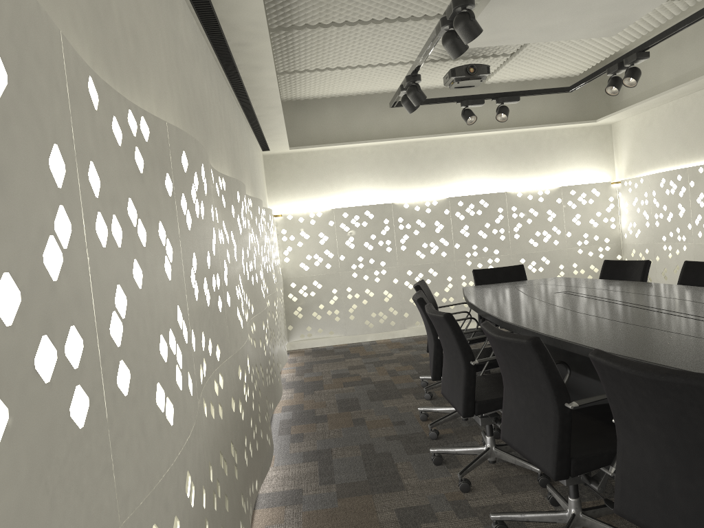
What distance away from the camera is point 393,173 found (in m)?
6.34

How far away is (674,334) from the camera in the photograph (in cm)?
213

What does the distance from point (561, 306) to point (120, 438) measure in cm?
259

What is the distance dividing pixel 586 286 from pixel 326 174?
321 centimetres

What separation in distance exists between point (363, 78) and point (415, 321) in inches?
96.9

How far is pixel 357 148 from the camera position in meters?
6.30

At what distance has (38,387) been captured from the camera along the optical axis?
0.63 m

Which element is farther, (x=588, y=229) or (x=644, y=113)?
(x=588, y=229)

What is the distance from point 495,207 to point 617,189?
1.32 m

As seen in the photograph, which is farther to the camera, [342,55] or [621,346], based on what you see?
[342,55]

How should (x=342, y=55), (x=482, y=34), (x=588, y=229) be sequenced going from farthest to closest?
1. (x=588, y=229)
2. (x=342, y=55)
3. (x=482, y=34)

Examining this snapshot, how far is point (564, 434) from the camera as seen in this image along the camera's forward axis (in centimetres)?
184

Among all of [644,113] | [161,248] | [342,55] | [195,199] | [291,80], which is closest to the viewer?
[161,248]

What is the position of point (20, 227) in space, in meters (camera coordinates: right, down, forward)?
(-0.33, -0.04, 0.61)

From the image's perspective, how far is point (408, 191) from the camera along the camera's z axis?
20.9 feet

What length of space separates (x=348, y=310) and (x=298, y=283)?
579 millimetres

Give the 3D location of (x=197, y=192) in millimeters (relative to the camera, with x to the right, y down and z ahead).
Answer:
(-409, -190, 1616)

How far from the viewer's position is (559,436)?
184 centimetres

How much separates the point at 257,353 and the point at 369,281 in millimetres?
3308

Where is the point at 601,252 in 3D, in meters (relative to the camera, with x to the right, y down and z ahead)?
(2.63, -0.12, 6.41)

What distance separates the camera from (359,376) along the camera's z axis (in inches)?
190

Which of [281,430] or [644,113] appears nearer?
[281,430]

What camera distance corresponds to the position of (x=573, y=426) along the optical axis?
6.85 ft
